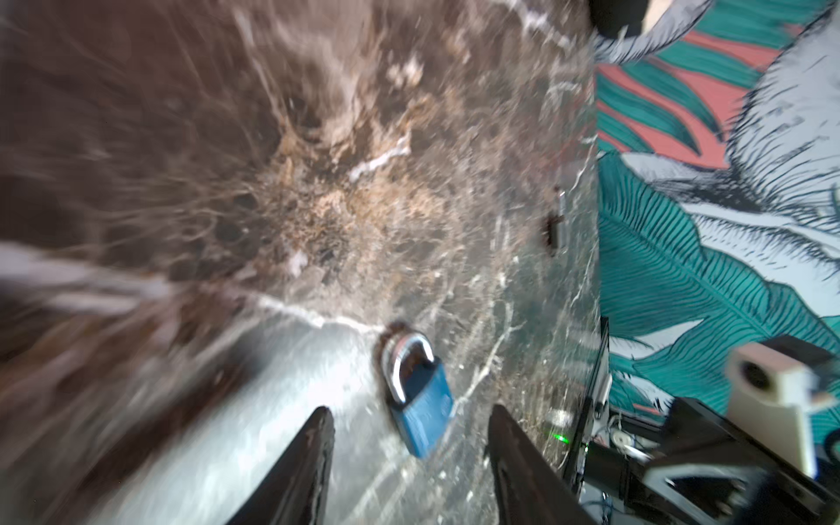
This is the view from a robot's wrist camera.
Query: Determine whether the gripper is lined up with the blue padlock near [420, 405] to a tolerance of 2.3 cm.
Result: nope
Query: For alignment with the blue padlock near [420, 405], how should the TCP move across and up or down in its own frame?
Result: right 0.6 cm, then down 4.7 cm
